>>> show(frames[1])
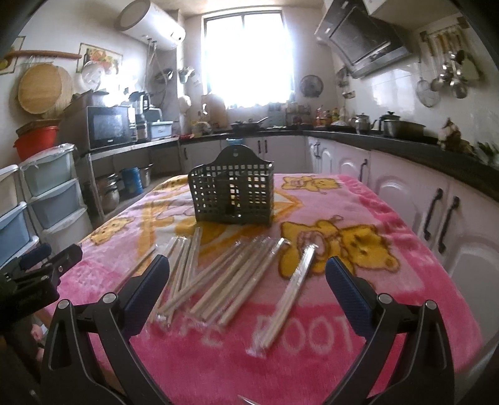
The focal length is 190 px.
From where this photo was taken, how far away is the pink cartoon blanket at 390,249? 26.5 cm.
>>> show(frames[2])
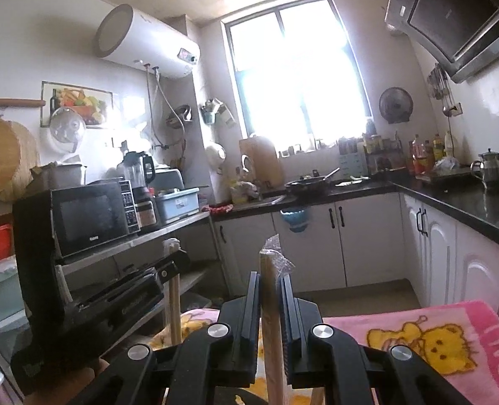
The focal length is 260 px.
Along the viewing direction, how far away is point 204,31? 223.2 cm.
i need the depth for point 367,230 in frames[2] 145.2 cm.
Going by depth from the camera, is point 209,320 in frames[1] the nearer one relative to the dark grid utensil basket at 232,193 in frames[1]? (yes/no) Yes.
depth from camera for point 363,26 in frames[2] 173.3 cm.
